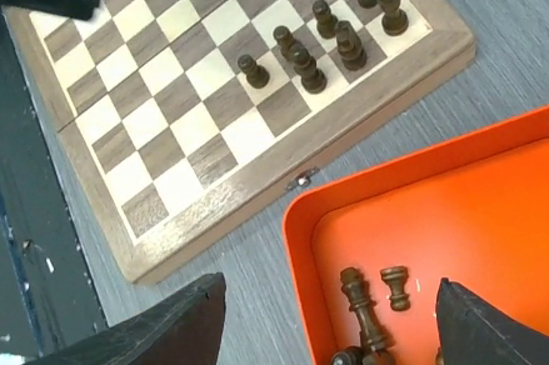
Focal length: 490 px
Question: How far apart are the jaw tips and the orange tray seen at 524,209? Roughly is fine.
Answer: 20cm

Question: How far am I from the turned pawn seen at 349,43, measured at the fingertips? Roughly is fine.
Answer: 20cm

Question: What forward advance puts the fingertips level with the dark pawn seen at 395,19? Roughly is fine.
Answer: 22cm

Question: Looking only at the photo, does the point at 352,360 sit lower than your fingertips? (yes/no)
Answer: Yes

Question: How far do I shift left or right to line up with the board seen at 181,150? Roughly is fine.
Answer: Left by 11cm

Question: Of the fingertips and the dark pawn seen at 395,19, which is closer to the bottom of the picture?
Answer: The fingertips

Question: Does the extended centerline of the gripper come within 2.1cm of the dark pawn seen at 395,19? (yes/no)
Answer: No

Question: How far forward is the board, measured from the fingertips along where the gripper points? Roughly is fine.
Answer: 19cm

